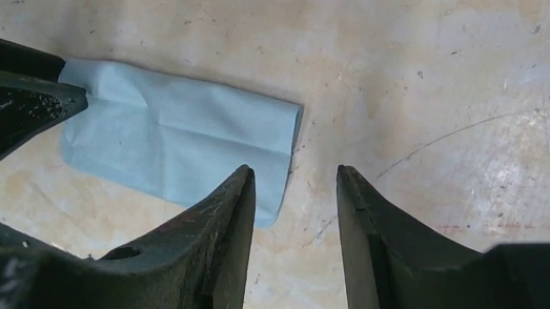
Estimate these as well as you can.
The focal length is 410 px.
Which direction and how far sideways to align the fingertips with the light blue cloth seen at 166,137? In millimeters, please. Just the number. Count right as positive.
-71
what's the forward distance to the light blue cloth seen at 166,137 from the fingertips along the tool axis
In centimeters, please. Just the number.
5.1
